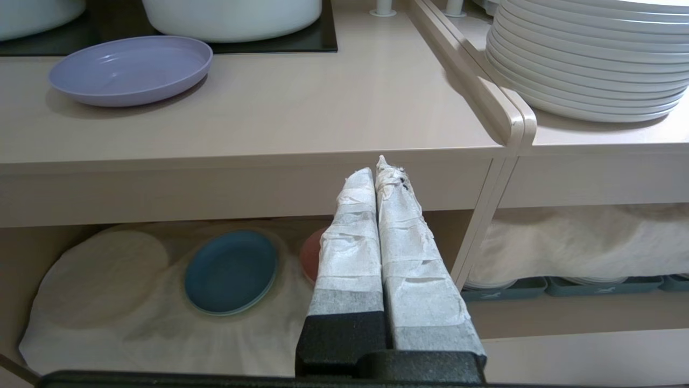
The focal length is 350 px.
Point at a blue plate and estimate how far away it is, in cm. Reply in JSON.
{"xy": [231, 272], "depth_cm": 71.6}
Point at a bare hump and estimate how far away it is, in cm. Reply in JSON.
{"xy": [103, 277], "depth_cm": 71.4}
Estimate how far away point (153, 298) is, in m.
0.692
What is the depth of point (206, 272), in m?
0.716
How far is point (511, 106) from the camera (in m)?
0.370
